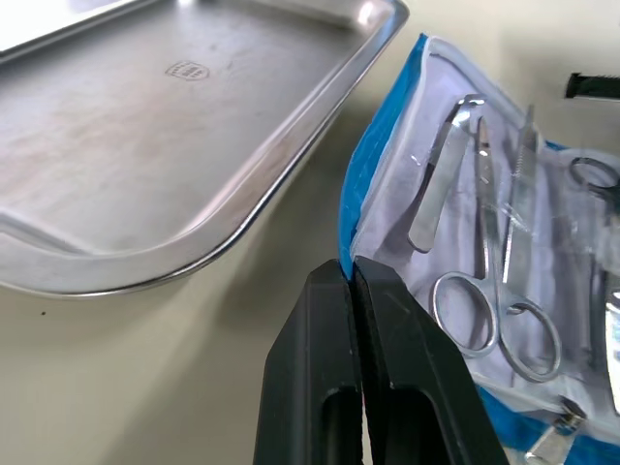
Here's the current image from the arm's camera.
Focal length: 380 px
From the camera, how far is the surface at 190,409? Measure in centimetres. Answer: 9.7
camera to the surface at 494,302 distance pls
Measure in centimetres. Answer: 11.1
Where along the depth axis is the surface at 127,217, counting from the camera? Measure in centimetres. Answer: 14.0
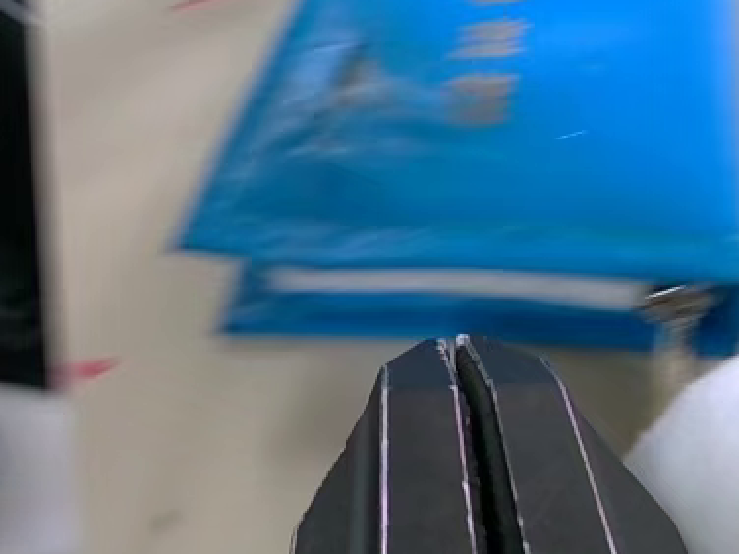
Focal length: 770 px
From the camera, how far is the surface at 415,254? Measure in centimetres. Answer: 10.5
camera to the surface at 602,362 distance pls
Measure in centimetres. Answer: 10.8
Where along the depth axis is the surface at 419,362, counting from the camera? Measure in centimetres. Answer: 8.1
